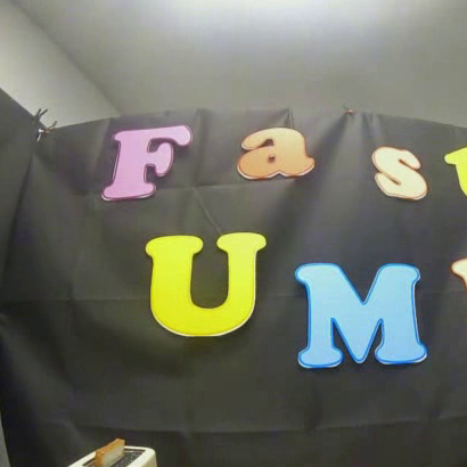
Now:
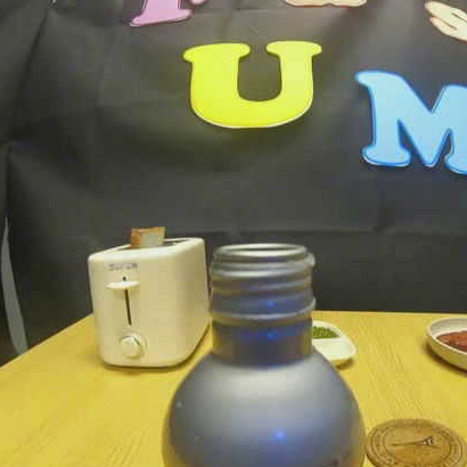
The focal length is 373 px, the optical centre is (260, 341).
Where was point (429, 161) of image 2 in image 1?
[360, 357]
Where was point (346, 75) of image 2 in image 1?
[288, 269]
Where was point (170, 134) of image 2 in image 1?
[133, 334]
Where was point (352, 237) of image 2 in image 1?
[286, 436]
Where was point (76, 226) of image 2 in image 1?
[56, 409]
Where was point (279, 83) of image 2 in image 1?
[226, 286]
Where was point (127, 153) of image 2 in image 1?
[98, 349]
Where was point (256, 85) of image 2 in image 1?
[207, 289]
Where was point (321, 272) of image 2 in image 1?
out of view
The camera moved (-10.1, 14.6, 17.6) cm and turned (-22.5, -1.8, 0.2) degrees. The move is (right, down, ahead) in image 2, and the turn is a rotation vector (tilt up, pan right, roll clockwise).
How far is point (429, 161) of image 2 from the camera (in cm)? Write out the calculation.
In image 1: (360, 357)
Lens distortion: too large to triangulate
Estimated depth ≈ 67.2 cm
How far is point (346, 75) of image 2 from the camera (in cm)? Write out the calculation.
In image 1: (288, 269)
Lens distortion: too large to triangulate
Estimated depth ≈ 61.7 cm
